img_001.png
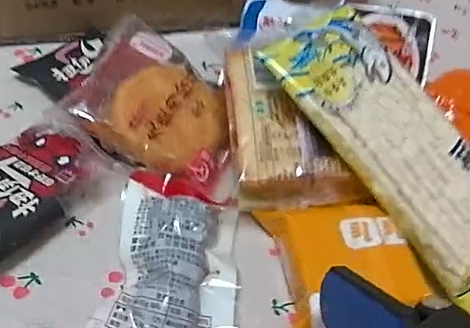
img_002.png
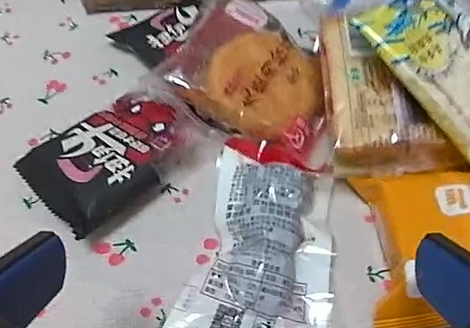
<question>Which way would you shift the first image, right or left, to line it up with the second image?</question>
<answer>right</answer>
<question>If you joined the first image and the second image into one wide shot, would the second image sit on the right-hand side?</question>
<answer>no</answer>
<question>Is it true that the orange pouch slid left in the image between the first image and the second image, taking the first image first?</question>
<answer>no</answer>
